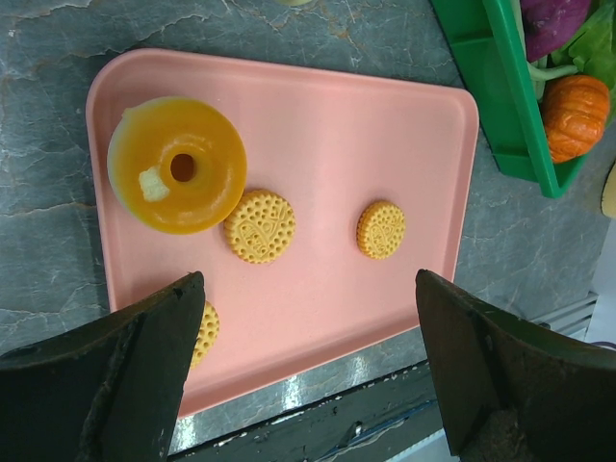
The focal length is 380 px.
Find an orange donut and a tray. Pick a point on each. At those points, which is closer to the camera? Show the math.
Orange donut: at (178, 178), depth: about 18.8 cm
Tray: at (385, 125), depth: about 28.9 cm
Comparison: 18.8 < 28.9
Closer: orange donut
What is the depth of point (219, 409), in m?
0.278
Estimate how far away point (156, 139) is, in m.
0.171
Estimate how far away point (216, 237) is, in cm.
23.6
